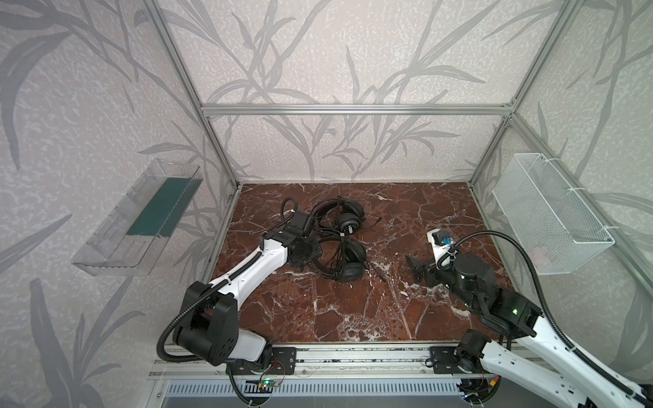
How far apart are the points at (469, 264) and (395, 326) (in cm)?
42.9
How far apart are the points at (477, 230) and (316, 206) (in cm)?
70.4
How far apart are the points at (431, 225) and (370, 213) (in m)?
0.264
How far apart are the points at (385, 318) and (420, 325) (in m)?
0.116
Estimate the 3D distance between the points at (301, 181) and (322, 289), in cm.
58.3
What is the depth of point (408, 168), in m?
1.232
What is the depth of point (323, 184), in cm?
123.5
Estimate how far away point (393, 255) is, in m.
0.984
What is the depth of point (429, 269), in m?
0.602
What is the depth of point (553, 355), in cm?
45.0
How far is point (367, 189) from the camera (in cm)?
121.5
